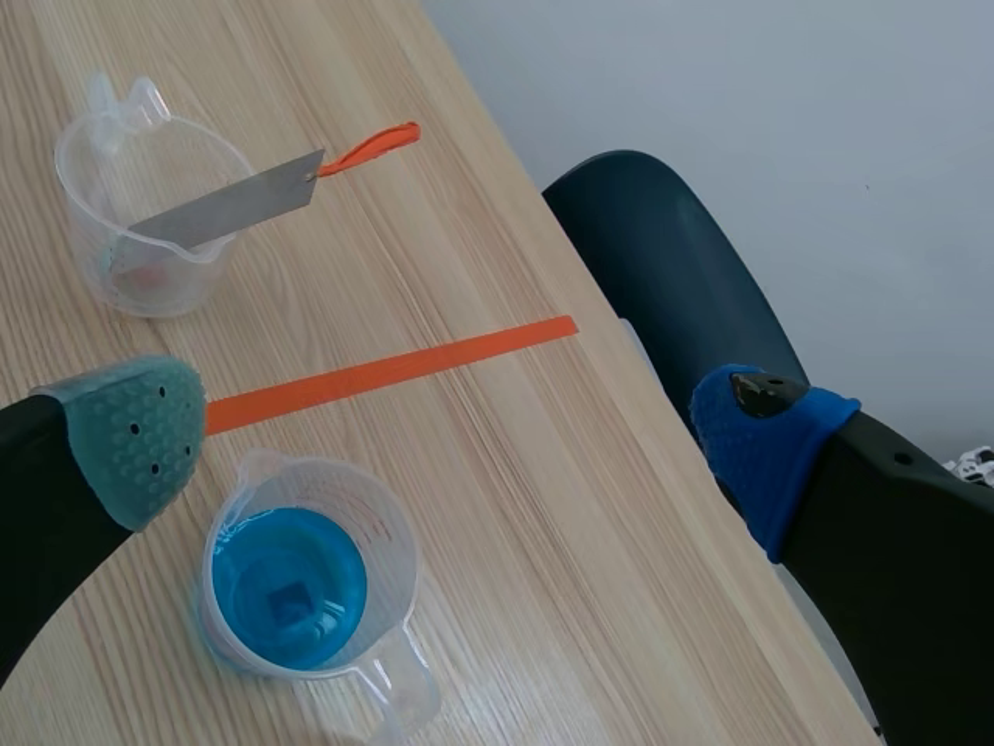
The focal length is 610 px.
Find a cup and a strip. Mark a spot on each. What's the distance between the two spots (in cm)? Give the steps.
Cup: at (132, 162), depth ≈ 34.2 cm
Strip: at (250, 407), depth ≈ 36.8 cm
Difference in the image plane ≈ 15.2 cm
Depth difference = 36.8 - 34.2 = 2.6 cm
Straight-line distance = √(difference in the image plane² + depth difference²) = √(15.2² + 2.6²) = 15.4 cm
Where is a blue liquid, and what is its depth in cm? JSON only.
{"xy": [288, 571], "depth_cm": 32.0}
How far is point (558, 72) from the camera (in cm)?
106.7
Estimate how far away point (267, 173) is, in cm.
33.2
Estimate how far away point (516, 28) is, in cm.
102.2
